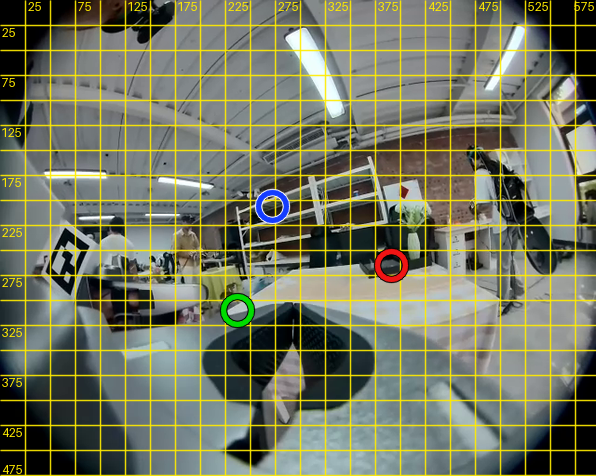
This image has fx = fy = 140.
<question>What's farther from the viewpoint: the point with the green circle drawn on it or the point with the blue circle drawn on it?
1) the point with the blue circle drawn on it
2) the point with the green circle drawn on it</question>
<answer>1) the point with the blue circle drawn on it</answer>
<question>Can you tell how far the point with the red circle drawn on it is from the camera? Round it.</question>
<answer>2 ft</answer>
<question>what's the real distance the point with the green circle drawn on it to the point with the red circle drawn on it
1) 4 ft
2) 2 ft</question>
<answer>2) 2 ft</answer>
